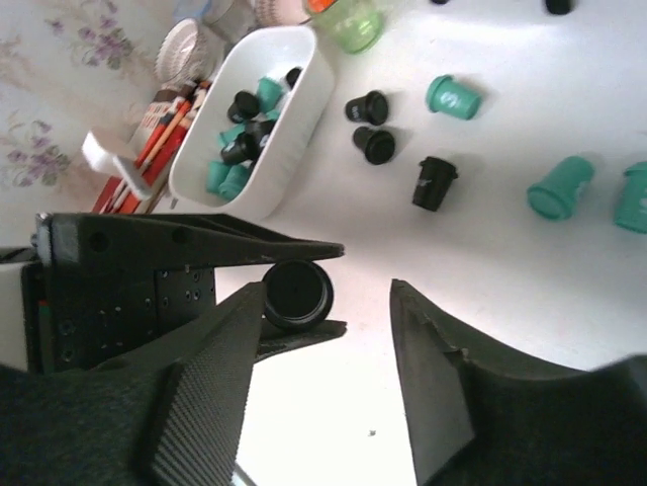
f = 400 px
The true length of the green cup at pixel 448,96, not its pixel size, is 2.0in.
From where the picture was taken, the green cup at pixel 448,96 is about 14.3in away.
